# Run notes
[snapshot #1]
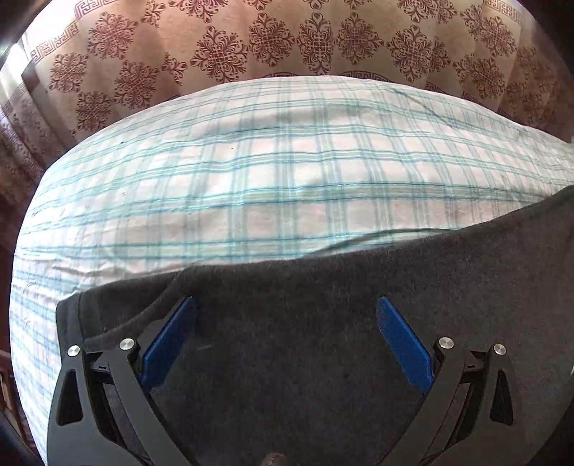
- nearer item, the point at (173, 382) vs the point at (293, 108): the point at (173, 382)
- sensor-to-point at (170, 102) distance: 223 mm
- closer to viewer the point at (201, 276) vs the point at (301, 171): the point at (201, 276)
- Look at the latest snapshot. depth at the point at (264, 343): 100 mm
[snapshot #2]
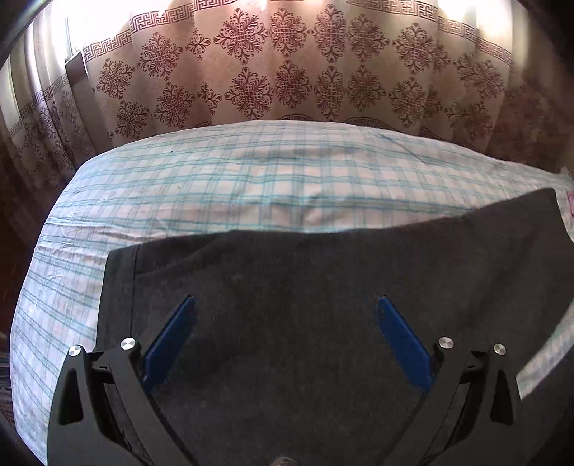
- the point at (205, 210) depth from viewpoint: 221 mm
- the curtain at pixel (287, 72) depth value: 452 mm
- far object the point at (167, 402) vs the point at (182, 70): the point at (182, 70)
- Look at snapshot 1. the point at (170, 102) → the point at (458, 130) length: 350 mm
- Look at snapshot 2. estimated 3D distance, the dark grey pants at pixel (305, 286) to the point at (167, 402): 137 mm
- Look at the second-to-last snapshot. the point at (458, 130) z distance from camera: 164 mm
